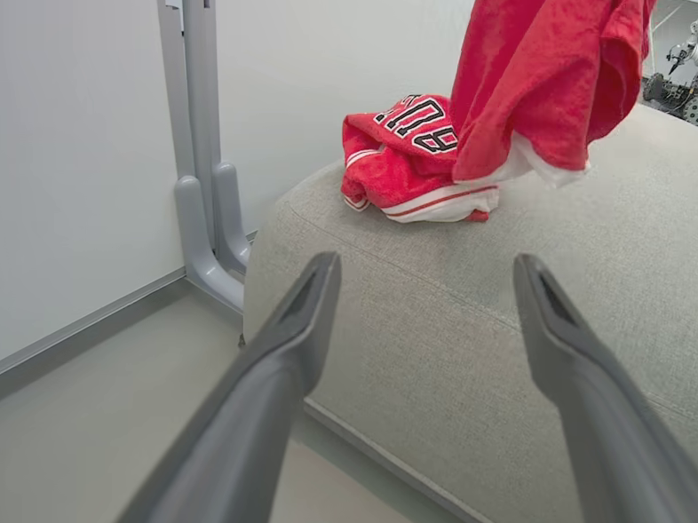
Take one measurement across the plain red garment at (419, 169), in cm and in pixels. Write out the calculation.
Physical size ≈ 12.8 cm
Edge pixels: (418, 95), (421, 220)
Apparent size = √((421 − 418)² + (220 − 95)²) = 125 px
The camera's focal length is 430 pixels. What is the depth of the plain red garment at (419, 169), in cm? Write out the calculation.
Distance = focal length × physical size ÷ apparent size = 430 × 12.8 ÷ 125 = 44.0 cm
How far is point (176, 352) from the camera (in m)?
0.66
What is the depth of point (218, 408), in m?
0.07
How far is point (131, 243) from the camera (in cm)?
61.4
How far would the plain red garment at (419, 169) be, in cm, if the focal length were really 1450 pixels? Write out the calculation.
Distance = focal length × physical size ÷ apparent size = 1450 × 12.8 ÷ 125 = 148.5 cm
